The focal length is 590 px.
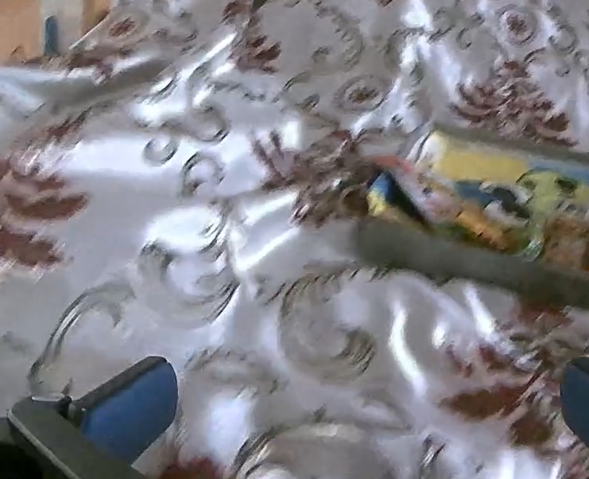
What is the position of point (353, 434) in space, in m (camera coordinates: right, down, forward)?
(0.024, 0.084, 0.245)

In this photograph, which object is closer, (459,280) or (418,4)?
(459,280)

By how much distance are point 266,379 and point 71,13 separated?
0.633m

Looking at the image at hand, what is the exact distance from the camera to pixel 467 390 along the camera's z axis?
1.055 ft

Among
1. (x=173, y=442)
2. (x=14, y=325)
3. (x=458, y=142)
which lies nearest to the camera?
(x=173, y=442)

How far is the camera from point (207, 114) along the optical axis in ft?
1.634

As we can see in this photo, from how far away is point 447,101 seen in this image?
686mm

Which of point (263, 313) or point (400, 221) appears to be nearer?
point (263, 313)

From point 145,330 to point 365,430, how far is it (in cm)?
12.7

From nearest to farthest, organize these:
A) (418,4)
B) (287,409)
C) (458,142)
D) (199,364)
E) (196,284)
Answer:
(287,409), (199,364), (196,284), (458,142), (418,4)

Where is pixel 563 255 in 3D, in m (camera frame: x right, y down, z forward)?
(0.195, 0.013, 0.401)

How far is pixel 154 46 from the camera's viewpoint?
0.634m

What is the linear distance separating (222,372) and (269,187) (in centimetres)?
19.1

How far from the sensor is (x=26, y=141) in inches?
14.63

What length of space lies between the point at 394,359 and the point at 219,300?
0.348 feet

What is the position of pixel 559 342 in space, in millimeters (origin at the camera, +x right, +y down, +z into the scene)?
(177, 71, 369)

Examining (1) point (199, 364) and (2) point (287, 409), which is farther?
(1) point (199, 364)

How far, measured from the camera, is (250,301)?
35.2 centimetres

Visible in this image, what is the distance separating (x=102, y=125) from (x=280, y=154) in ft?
0.589

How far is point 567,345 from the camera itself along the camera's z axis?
1.205ft

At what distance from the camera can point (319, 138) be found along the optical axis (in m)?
0.588

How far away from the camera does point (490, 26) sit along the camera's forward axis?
0.752 m

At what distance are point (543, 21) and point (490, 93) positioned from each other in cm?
18.8
